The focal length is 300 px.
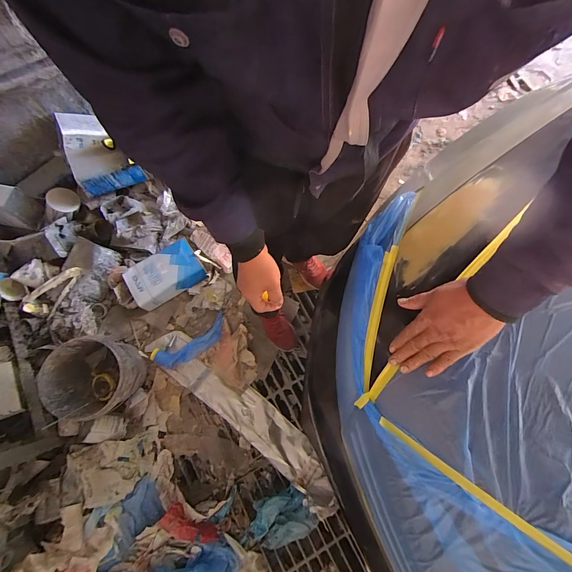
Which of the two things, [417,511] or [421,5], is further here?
[417,511]

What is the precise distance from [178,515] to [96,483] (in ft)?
1.01

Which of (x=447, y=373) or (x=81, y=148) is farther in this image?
(x=81, y=148)

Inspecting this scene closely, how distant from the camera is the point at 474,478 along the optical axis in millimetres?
452

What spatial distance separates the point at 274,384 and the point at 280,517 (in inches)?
17.47

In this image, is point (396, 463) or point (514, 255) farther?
point (396, 463)

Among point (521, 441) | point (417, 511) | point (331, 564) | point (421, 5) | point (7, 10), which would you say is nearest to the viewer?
point (421, 5)

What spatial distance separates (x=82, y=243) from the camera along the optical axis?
1.15 m

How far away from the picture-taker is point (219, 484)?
1.12 metres

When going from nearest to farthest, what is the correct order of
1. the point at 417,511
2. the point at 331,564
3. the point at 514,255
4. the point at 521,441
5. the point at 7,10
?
1. the point at 514,255
2. the point at 521,441
3. the point at 417,511
4. the point at 7,10
5. the point at 331,564

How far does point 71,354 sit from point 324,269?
3.361 feet

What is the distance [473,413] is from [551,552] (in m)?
0.20

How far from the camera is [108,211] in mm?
1193

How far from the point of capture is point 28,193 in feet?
3.81

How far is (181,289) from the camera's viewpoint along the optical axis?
1236 millimetres

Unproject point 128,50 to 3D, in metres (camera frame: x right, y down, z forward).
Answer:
(-0.133, -0.199, 0.249)

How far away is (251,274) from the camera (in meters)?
0.51

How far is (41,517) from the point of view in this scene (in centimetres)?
100.1

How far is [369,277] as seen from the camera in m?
0.60

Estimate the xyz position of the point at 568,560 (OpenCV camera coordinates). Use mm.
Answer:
(392, 380, 409)

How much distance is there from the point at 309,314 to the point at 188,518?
0.85 metres

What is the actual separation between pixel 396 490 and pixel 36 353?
1.26m

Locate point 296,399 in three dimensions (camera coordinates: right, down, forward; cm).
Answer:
(4.4, 46.5, 121.0)
